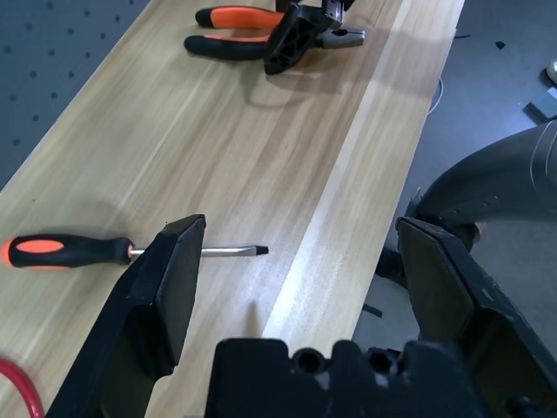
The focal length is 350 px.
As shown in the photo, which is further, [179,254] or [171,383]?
[171,383]

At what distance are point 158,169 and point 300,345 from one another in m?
0.167

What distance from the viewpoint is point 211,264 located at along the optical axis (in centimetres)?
23.7

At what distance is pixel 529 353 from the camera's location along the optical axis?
0.067 meters

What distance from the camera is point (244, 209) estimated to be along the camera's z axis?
9.88 inches

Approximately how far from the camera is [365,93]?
28.3 cm

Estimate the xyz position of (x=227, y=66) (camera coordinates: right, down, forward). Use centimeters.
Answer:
(-4.4, -12.6, 30.4)

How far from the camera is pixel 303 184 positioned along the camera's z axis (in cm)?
25.5

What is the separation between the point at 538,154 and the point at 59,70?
421mm

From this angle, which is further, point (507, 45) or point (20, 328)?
point (507, 45)

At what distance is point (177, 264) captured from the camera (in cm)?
9.9

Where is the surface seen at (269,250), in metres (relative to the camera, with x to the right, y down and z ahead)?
(-0.005, 0.028, 0.238)

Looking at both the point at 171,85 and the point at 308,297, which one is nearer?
the point at 308,297

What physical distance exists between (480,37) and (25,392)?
132.8cm

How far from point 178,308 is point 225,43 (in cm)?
26.1

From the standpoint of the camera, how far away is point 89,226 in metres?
0.254

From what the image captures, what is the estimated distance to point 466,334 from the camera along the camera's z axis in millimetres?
81

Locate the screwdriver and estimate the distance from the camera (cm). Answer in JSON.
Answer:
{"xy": [78, 252], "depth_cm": 23.0}
